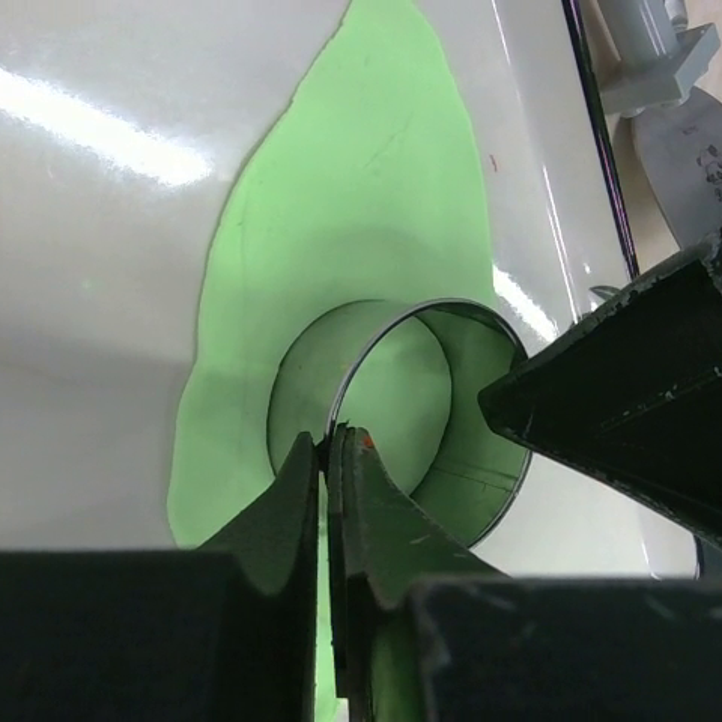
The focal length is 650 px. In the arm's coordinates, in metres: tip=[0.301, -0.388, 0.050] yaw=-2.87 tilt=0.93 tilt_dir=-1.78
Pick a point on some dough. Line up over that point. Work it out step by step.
Dough: pixel (364, 197)
Spot straight below the gripper: (280, 427)
Gap right in the picture ~ 0.029 m
Gap up in the picture ~ 0.064 m
Picture right, in the arm's axes = (cos(yaw), sin(yaw)) = (cos(-2.87), sin(-2.87)) = (-0.963, -0.268)
Picture up, in the arm's axes = (-sin(yaw), cos(yaw)) = (0.268, -0.963)
Move = gap right * picture right + gap up * picture up = 0.029 * (-0.963, -0.268) + 0.064 * (0.268, -0.963) = (-0.011, -0.069) m
Goal = tip + move = (0.301, -0.388) + (-0.011, -0.069) = (0.290, -0.457) m
Distance to move = sqrt((-0.011)**2 + (-0.069)**2) = 0.070 m
Lined up before moving (within 0.02 m)? 0.070 >= 0.02, so no
